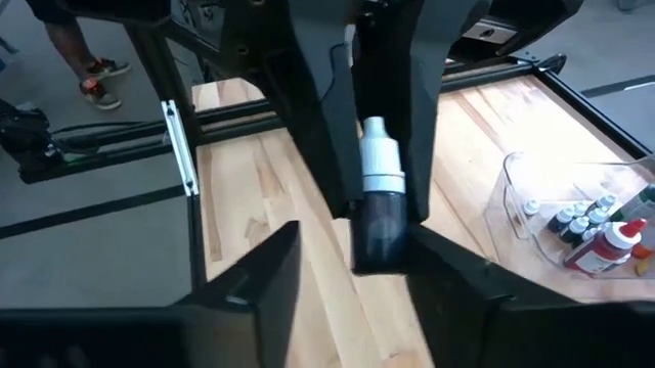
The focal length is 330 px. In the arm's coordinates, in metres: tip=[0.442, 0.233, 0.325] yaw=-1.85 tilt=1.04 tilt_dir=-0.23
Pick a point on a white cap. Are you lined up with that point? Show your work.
White cap: pixel (381, 152)
Where the gripper would land if lowered straight down: (358, 237)
Error right in the picture ≈ 0.009 m
Error up in the picture ≈ 0.014 m
Picture right, in the arm's axes = (cos(yaw), sin(yaw)) = (cos(-1.85), sin(-1.85)) = (-0.276, -0.961)
Picture up, in the arm's axes = (-sin(yaw), cos(yaw)) = (0.961, -0.276)
Move = error right · picture right + error up · picture up = 0.009 · (-0.276, -0.961) + 0.014 · (0.961, -0.276) = (0.011, -0.013) m
Target = tip + move = (0.442, 0.233) + (0.011, -0.013) = (0.453, 0.220) m
Length of the move = √(0.011² + (-0.013)²) = 0.017 m
Lined up (within 0.02 m)? 0.017 < 0.02, so yes
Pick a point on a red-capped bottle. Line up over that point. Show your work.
Red-capped bottle: pixel (612, 243)
Where the gripper would land if lowered straight down: (358, 237)
Error right in the picture ≈ 0.293 m
Error up in the picture ≈ 0.128 m
Picture right, in the arm's axes = (cos(yaw), sin(yaw)) = (cos(-1.85), sin(-1.85)) = (-0.276, -0.961)
Picture up, in the arm's axes = (-sin(yaw), cos(yaw)) = (0.961, -0.276)
Move = error right · picture right + error up · picture up = 0.293 · (-0.276, -0.961) + 0.128 · (0.961, -0.276) = (0.042, -0.317) m
Target = tip + move = (0.442, 0.233) + (0.042, -0.317) = (0.484, -0.084) m
Length of the move = √(0.042² + (-0.317)²) = 0.320 m
Lined up before moving (within 0.02 m)? 0.320 ≥ 0.02, so no
